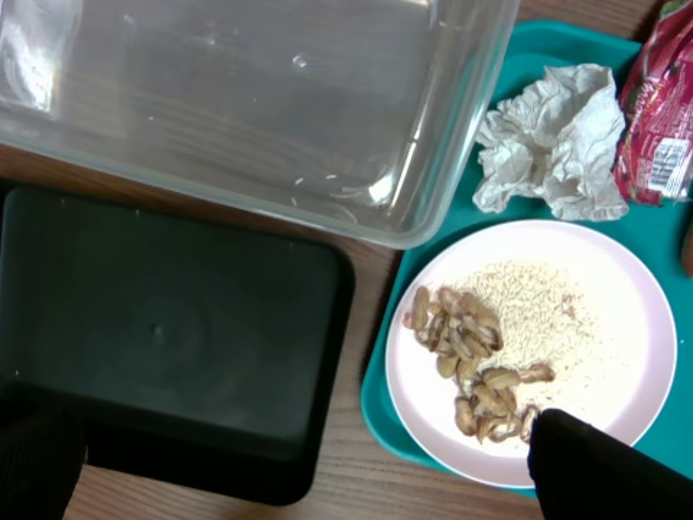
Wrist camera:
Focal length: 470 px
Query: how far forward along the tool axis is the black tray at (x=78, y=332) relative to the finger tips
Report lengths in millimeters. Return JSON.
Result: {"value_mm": 220}
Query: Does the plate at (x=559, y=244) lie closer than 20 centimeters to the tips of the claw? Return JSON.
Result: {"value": false}
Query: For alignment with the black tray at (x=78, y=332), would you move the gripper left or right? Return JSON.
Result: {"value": "left"}
